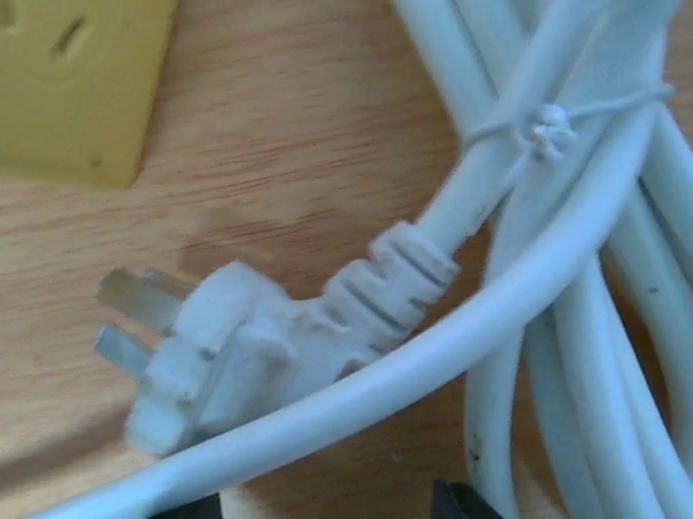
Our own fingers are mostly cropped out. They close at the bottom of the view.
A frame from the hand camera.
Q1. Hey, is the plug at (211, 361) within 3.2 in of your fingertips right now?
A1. Yes

